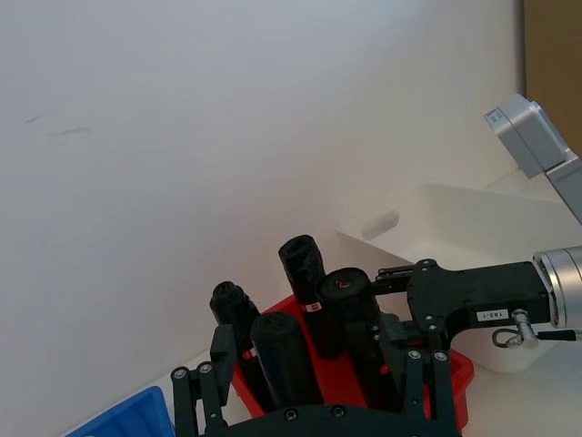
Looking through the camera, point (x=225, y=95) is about 19.2 inches away.
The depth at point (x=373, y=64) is 23.3 inches.
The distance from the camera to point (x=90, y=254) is 17.3 inches.
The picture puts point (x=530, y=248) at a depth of 18.7 inches.
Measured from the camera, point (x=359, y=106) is 23.4 inches away.
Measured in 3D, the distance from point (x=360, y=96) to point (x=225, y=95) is 9.1 inches.
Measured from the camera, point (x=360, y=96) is 23.3 inches away.
